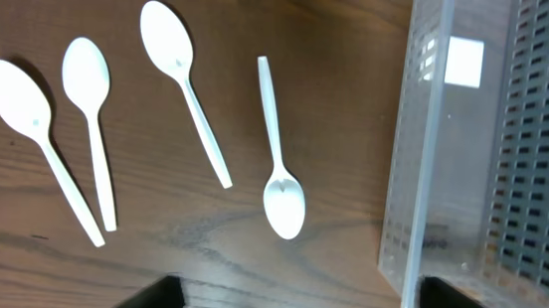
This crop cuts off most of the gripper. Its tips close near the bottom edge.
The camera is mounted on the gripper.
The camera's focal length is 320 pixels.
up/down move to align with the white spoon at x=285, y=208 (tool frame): 8.4 centimetres down
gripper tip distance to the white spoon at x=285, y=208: 20.6 centimetres
